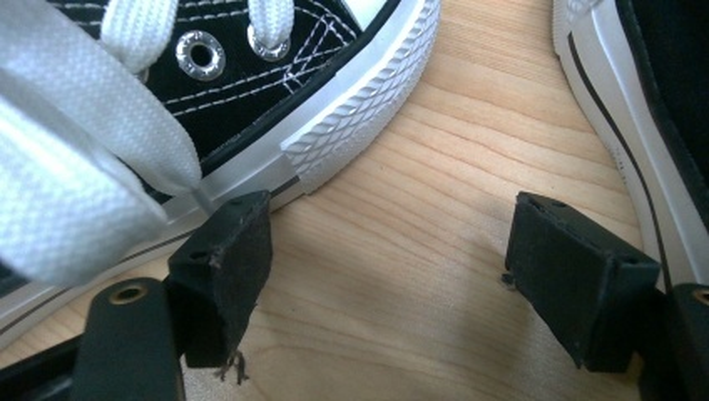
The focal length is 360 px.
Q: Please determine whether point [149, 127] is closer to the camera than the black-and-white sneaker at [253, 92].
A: Yes.
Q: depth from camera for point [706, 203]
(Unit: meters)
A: 0.084 m.
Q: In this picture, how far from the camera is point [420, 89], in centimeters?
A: 14.0 cm.
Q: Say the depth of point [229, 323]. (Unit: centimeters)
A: 6.6 cm.
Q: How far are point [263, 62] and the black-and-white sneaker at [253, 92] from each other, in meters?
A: 0.008 m.
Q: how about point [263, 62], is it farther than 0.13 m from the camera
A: No.
